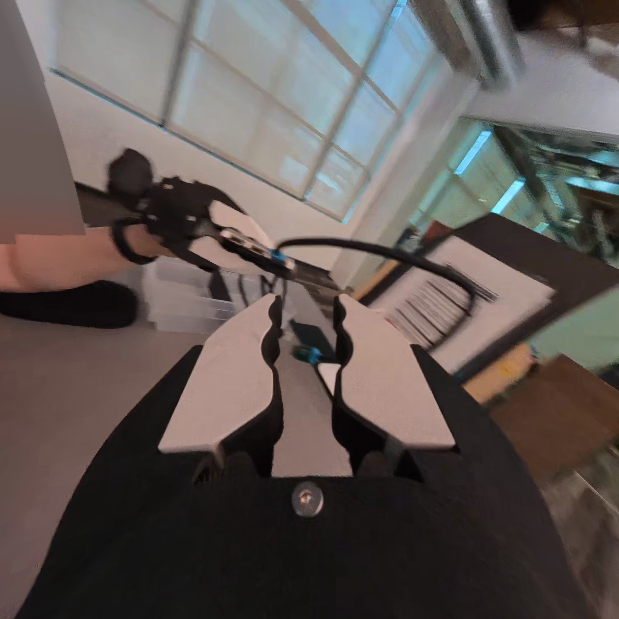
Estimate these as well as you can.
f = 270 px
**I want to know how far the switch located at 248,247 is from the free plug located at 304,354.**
I'd say 19.9 cm.

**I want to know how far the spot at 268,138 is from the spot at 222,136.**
I'd say 45.9 cm.

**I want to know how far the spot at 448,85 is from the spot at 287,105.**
I'd say 189.7 cm.

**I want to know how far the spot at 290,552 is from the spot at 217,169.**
I'd say 312.4 cm.

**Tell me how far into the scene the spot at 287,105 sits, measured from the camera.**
It's roughly 266.7 cm from the lens.

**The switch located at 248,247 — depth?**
Estimated at 31.4 cm.

